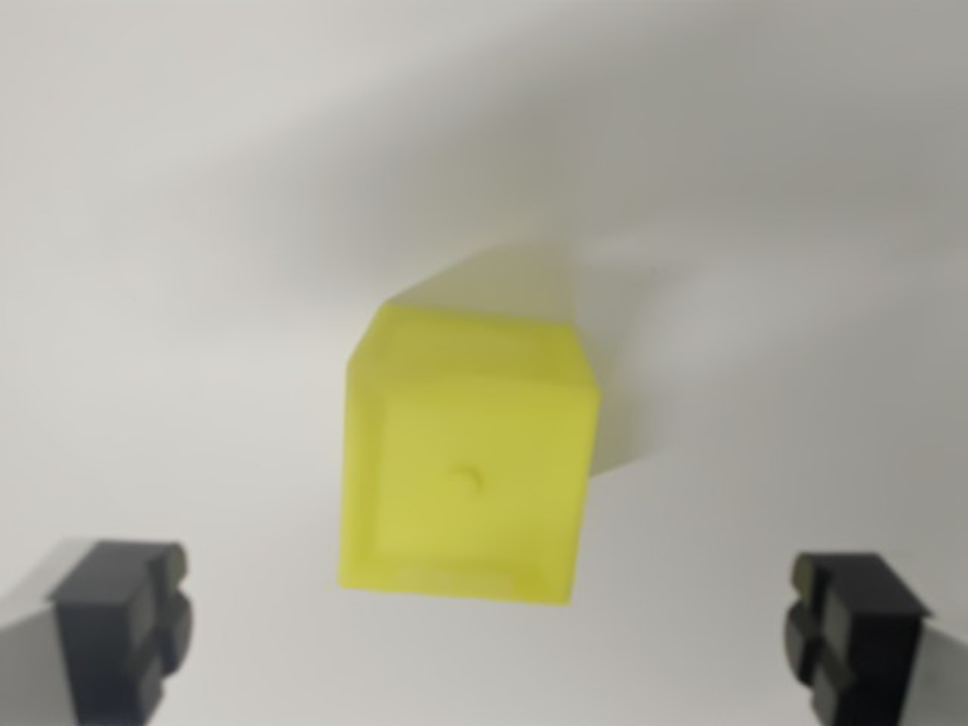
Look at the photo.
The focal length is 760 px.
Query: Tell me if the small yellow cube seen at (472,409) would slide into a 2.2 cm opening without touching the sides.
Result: no
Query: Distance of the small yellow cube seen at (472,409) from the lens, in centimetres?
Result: 16.0
